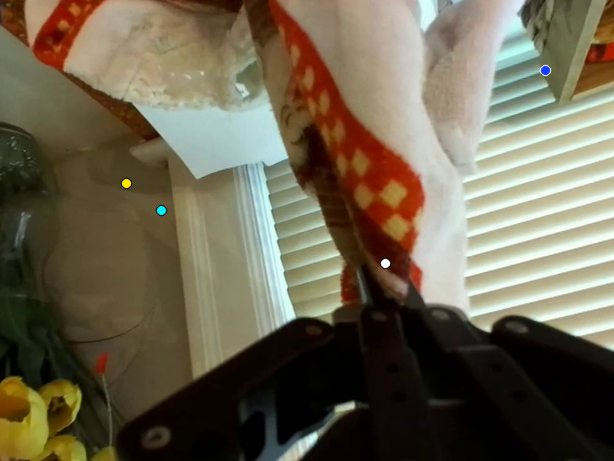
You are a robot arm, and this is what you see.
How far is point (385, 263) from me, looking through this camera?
5.3 in
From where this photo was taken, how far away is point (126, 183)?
23.4 in
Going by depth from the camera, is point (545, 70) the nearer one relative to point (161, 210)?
yes
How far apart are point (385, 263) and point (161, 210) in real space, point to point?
18.8 in
